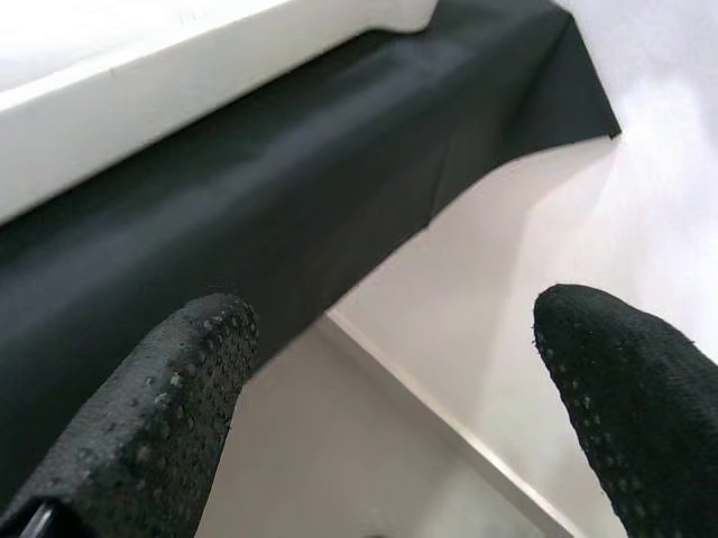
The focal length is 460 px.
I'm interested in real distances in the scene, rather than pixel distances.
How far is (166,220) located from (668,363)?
152mm

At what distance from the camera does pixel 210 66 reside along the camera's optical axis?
0.179 metres

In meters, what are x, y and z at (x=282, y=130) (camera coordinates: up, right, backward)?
(0.059, -0.033, -0.196)

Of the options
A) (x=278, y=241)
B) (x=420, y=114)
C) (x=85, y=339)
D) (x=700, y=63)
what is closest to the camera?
(x=85, y=339)

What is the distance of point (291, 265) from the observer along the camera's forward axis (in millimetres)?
205

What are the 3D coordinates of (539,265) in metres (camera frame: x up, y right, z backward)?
(0.003, 0.194, -0.495)

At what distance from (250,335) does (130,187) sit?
98 mm

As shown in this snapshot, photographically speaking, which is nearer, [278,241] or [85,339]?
[85,339]

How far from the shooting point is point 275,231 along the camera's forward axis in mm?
189

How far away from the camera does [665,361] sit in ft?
0.216

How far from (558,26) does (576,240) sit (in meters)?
0.202

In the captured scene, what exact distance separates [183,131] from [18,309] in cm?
8.9

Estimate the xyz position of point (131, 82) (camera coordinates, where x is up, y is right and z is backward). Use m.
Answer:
(0.063, -0.077, -0.154)

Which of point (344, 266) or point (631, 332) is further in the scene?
point (344, 266)

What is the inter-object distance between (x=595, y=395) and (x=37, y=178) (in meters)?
0.167

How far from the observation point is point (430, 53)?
0.859 feet

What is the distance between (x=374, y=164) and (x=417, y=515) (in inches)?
29.23

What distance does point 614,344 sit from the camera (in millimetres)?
73

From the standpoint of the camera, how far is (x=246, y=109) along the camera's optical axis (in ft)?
0.649

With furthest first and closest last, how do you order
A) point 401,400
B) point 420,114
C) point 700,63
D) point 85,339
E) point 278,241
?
point 401,400, point 700,63, point 420,114, point 278,241, point 85,339

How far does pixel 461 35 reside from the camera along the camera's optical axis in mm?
282

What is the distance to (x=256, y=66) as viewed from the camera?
201 mm

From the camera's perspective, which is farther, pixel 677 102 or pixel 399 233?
pixel 677 102
